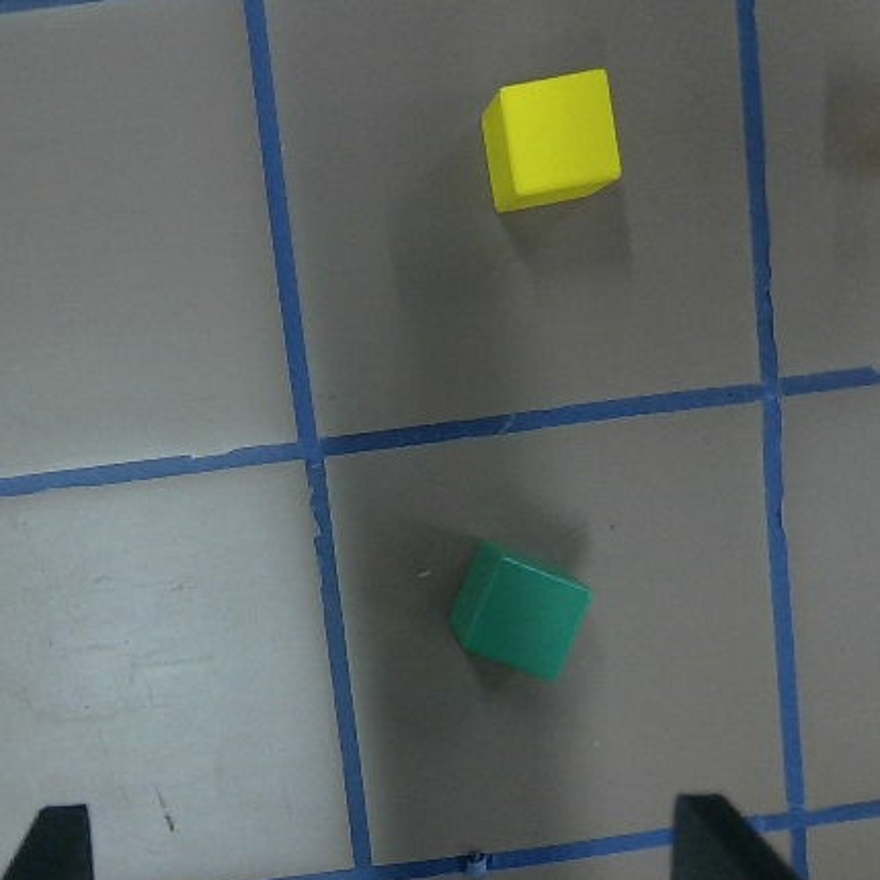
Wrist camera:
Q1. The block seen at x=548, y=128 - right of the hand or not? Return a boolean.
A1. True

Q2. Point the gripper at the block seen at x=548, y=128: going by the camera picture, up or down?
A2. Up.

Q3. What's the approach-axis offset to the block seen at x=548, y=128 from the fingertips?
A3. ~29.4 cm.

